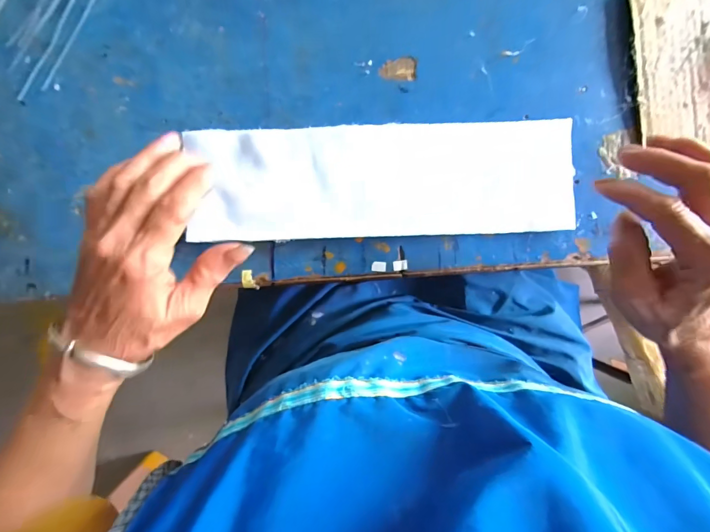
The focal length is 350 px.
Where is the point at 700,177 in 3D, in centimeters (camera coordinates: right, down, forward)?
(19.5, -5.0, 19.8)

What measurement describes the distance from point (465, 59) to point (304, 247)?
0.21 metres

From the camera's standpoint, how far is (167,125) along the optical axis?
0.983 feet

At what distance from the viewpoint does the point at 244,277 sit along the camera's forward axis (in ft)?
1.00

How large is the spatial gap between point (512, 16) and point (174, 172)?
0.30 metres

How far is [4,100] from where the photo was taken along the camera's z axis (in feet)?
0.96

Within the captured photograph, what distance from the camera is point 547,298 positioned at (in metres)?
0.37

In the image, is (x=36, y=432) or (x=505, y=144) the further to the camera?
(x=505, y=144)

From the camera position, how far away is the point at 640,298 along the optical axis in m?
0.22

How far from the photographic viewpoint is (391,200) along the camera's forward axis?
0.30 metres

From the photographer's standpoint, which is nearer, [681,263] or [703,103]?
[681,263]

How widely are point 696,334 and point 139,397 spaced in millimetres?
1260

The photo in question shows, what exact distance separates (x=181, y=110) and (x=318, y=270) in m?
0.18

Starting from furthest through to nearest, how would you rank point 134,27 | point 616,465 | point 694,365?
1. point 134,27
2. point 694,365
3. point 616,465

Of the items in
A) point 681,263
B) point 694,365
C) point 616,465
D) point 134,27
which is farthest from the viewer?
point 134,27

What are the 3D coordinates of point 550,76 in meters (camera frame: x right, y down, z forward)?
(0.168, -0.163, 0.301)

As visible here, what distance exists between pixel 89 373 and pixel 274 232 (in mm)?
157

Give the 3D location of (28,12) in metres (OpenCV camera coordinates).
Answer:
(-0.266, -0.206, 0.285)

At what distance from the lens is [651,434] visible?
0.18m

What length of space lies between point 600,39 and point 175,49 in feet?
1.19

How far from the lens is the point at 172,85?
0.30 m

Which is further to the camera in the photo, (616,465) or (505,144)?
(505,144)

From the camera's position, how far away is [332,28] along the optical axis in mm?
294
